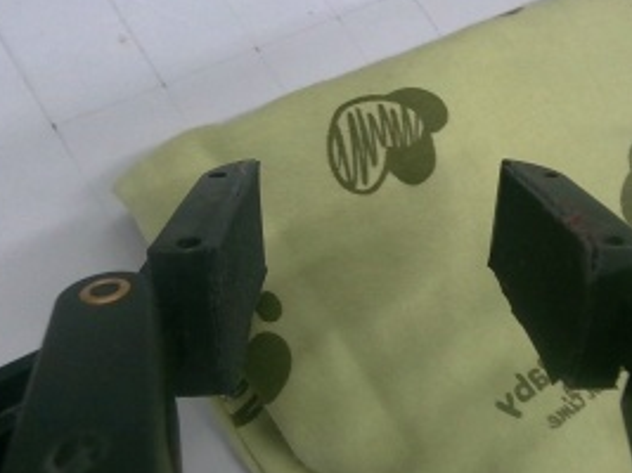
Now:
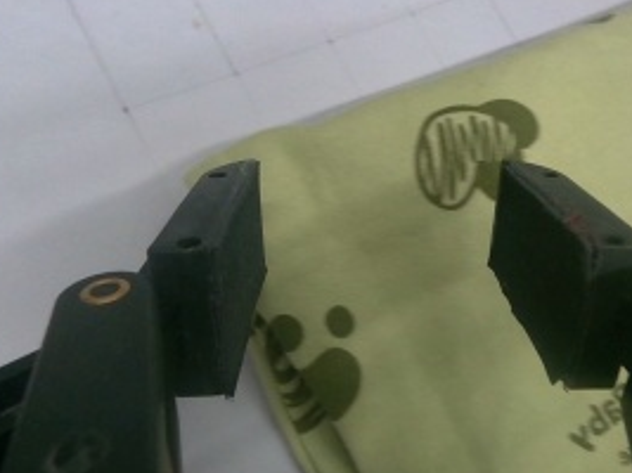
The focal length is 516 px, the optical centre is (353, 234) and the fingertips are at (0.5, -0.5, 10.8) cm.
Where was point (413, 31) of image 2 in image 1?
[338, 35]
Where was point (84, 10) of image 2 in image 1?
[7, 31]
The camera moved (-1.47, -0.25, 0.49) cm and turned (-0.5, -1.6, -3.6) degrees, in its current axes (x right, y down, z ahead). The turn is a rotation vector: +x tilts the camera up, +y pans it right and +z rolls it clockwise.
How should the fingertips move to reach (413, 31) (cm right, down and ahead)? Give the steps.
Match in image 1: (338, 35)
Lens distortion: small
Without the rotation = (338, 35) rotated by (0.5, 1.6, 3.6) degrees = (365, 30)
Parallax in x = 365 − 413 = -48 px
Pixels from centre = 365 − 353 = 12 px
Depth = (focal length × move right − pixels from centre × move ahead) ÷ parallax = (516 × (-1.47) − 12 × 0.49) ÷ (-48) = (-758.52 − 5.88) ÷ (-48) = -764.4 ÷ (-48) = 15.9 cm
Right of the camera = (x − centre x) × depth ÷ focal length = (413 − 353) × 15.9 ÷ 516 = 1.8 cm
Down from the camera = (y − centre y) × depth ÷ focal length = (31 − 234) × 15.9 ÷ 516 = -6.3 cm
From the fingertips = (right, down, depth) − fingertips = (1.8, -6.3, 15.9) − (0.5, -0.5, 10.8) = (1.3, -5.8, 5.1) cm
Between the fingers? no
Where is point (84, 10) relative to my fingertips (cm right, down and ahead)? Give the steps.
Match in image 1: (7, 31)
Lens distortion: small
Without the rotation = (7, 31) rotated by (0.5, 1.6, 3.6) degrees = (40, 9)
Parallax in x = 40 − 84 = -44 px
Pixels from centre = 40 − 353 = -313 px
Depth = (focal length × move right − pixels from centre × move ahead) ÷ parallax = (516 × (-1.47) − (-313) × 0.49) ÷ (-44) = (-758.52 − (-153.37)) ÷ (-44) = -605.15 ÷ (-44) = 13.8 cm
Right of the camera ≈ -7.3 cm
Down from the camera ≈ -6.1 cm
From the fingertips = (right, down, depth) − fingertips = (-7.3, -6.1, 13.8) − (0.5, -0.5, 10.8) = (-7.8, -5.6, 3.0) cm
Between the fingers? no
